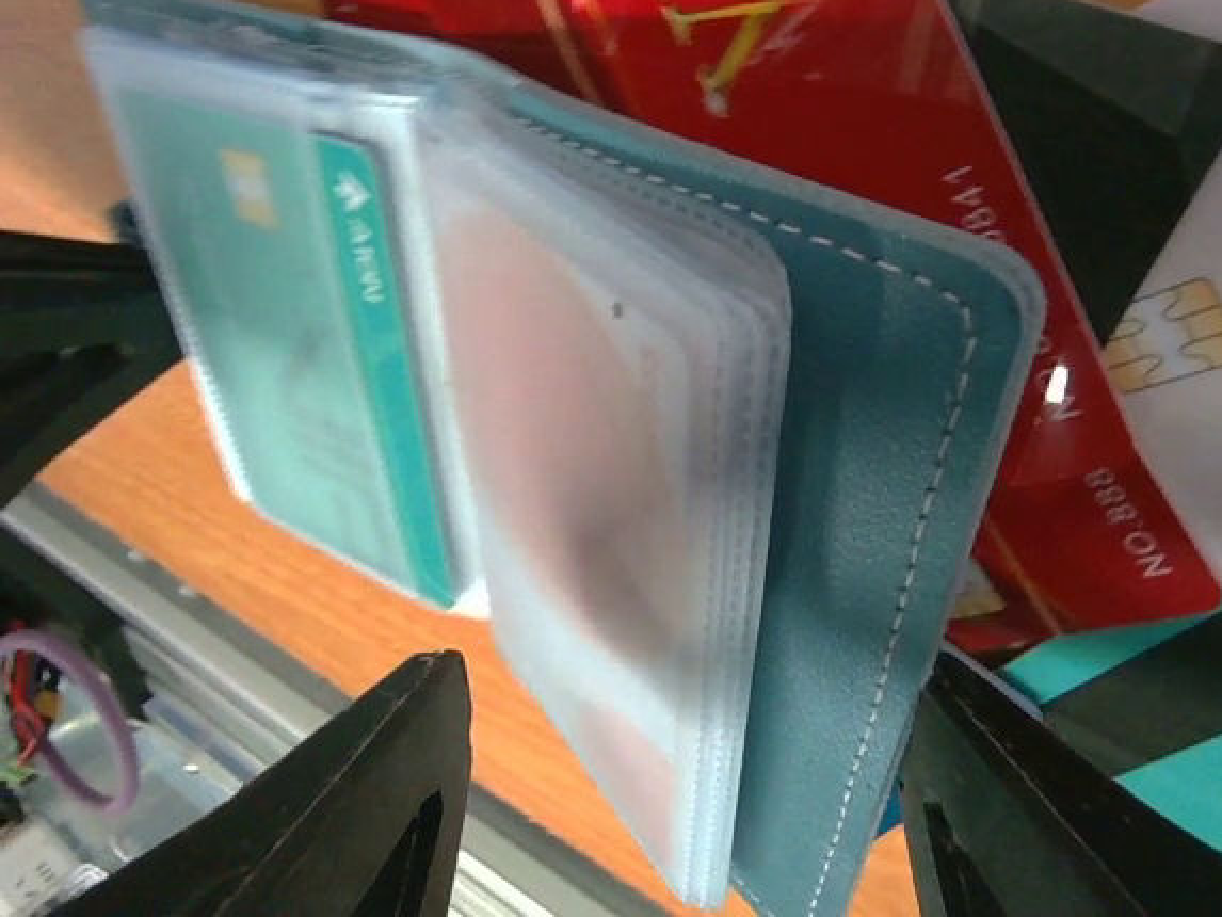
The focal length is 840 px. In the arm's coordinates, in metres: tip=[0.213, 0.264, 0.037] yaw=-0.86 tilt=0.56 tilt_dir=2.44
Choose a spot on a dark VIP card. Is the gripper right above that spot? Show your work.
Dark VIP card: pixel (1120, 107)
Going straight down, the gripper lands at: (732, 631)
Gap right in the picture ~ 0.027 m
Gap up in the picture ~ 0.062 m
Picture right, in the arm's axes = (cos(yaw), sin(yaw)) = (cos(-0.86), sin(-0.86)) = (0.652, -0.758)
Picture up, in the arm's axes = (-sin(yaw), cos(yaw)) = (0.758, 0.652)
Move = gap right * picture right + gap up * picture up = 0.027 * (0.652, -0.758) + 0.062 * (0.758, 0.652) = (0.065, 0.020) m
Target = tip + move = (0.213, 0.264) + (0.065, 0.020) = (0.278, 0.284) m
Distance to move = sqrt(0.065**2 + 0.020**2) = 0.068 m
Lined up (within 0.02 m)? 0.068 >= 0.02, so no
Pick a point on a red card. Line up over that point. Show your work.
Red card: pixel (770, 26)
Going straight down, the gripper lands at: (732, 631)
Gap right in the picture ~ -0.005 m, after correcting for the viewing angle (in raw pixels, the point is right of the landing spot)
Gap up in the picture ~ 0.068 m
Picture right, in the arm's axes = (cos(yaw), sin(yaw)) = (cos(-0.86), sin(-0.86)) = (0.652, -0.758)
Picture up, in the arm's axes = (-sin(yaw), cos(yaw)) = (0.758, 0.652)
Move = gap right * picture right + gap up * picture up = -0.005 * (0.652, -0.758) + 0.068 * (0.758, 0.652) = (0.048, 0.048) m
Target = tip + move = (0.213, 0.264) + (0.048, 0.048) = (0.261, 0.312) m
Distance to move = sqrt(0.048**2 + 0.048**2) = 0.068 m
Already lined up (within 0.02 m)? 0.068 >= 0.02, so no
